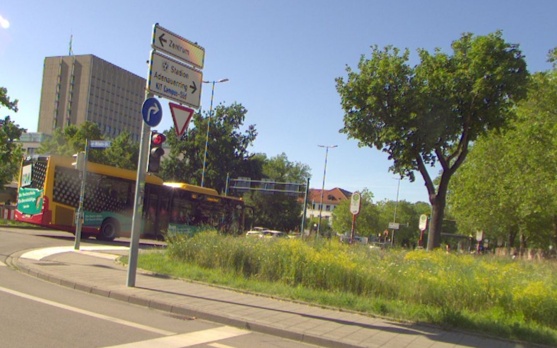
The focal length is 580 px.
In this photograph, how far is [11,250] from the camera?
1640cm

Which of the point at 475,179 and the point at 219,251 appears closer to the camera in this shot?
the point at 219,251

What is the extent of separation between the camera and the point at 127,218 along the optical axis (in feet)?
82.5

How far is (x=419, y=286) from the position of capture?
43.5ft

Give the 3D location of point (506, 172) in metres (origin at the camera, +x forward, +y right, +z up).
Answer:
(49.77, 17.94, -0.05)

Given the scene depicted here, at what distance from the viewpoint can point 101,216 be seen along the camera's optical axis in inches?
947

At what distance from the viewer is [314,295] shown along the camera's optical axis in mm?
12792

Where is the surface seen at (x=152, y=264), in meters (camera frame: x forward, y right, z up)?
(15.11, -3.36, -2.31)

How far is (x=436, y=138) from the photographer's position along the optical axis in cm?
2536

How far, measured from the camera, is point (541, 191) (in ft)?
143

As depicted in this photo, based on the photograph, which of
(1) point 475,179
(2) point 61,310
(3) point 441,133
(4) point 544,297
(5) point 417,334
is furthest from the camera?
(1) point 475,179

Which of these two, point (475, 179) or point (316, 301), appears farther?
point (475, 179)

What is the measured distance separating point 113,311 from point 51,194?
14.4m

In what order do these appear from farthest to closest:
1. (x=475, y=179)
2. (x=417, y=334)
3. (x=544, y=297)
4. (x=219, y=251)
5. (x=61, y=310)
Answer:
(x=475, y=179) > (x=219, y=251) > (x=544, y=297) > (x=417, y=334) > (x=61, y=310)

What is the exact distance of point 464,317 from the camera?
11437 mm

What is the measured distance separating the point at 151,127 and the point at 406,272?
775 cm

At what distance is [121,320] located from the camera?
870 centimetres

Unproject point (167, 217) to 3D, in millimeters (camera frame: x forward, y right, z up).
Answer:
(27982, -5416, -2026)

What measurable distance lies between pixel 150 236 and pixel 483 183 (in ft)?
128

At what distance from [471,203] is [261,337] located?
4783 centimetres

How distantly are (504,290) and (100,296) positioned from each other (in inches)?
369

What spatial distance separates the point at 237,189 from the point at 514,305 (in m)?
62.6

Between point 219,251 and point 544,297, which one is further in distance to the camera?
point 219,251
